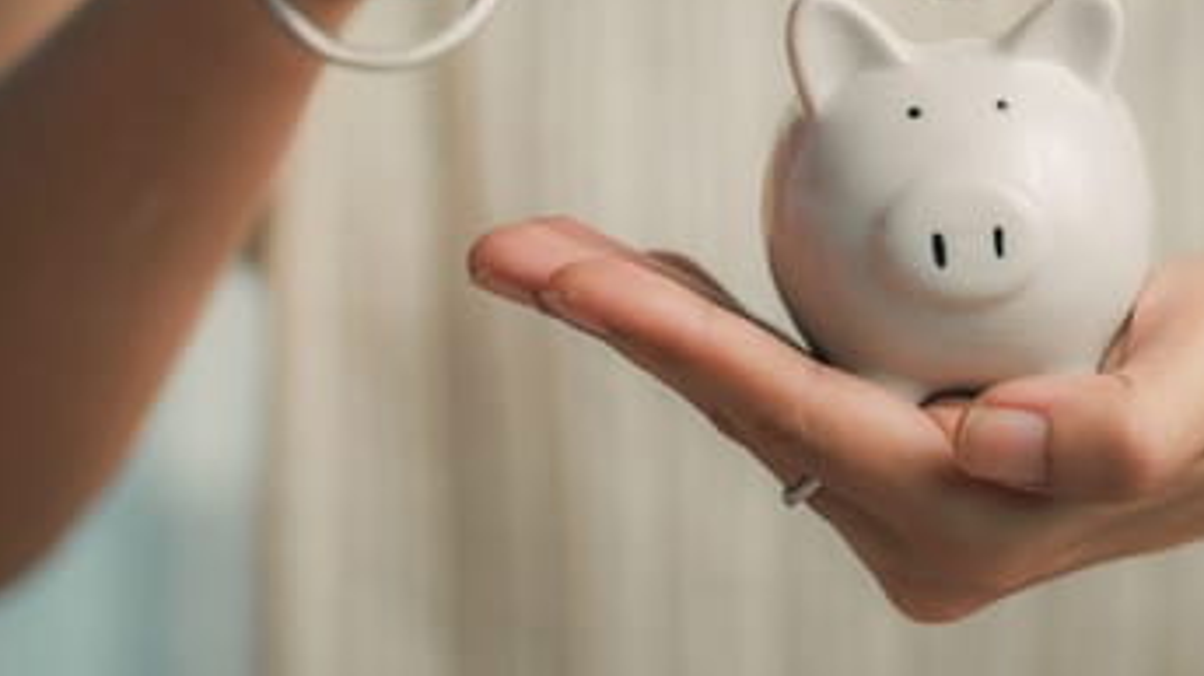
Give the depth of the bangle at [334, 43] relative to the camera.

About 71.5 cm from the camera.

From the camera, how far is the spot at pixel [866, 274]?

The depth is 67.3 cm.

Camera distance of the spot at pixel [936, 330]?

67.3 cm, roughly.

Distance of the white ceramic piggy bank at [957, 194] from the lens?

The white ceramic piggy bank at [957, 194] sits about 66.4 cm away.

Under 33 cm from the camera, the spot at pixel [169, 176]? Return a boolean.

False

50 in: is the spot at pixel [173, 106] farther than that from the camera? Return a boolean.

False

